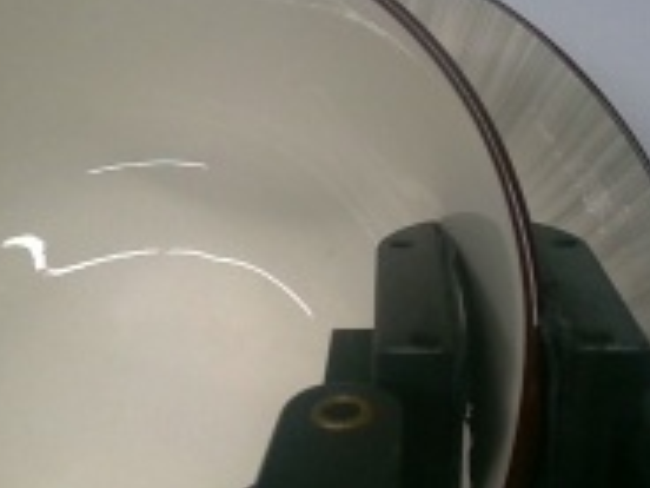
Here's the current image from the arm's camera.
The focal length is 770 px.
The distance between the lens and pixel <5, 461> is 17.6 cm.
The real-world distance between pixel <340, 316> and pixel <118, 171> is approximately 5.9 cm.
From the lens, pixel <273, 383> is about 16.9 cm away.
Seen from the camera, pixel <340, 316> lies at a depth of 16.6 cm.
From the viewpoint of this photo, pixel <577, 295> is 8.4 cm away.
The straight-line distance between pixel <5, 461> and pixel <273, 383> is 6.1 cm.
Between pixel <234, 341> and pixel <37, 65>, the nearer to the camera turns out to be pixel <37, 65>.
